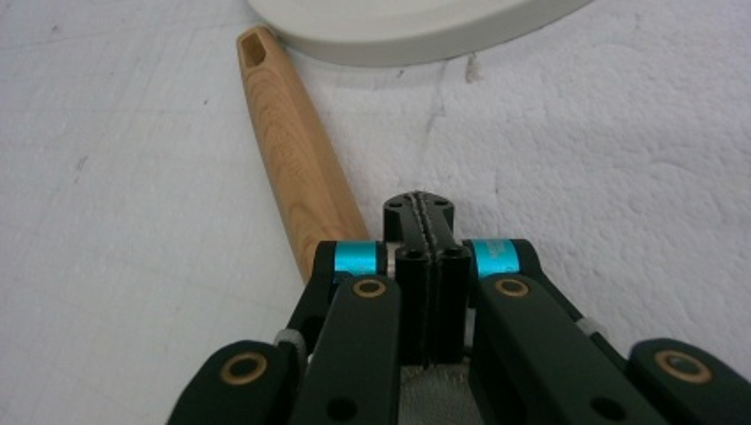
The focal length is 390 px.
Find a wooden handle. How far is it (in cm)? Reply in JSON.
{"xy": [319, 211], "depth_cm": 11.2}
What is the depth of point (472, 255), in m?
0.079
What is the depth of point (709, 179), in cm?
8.8
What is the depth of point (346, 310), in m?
0.064
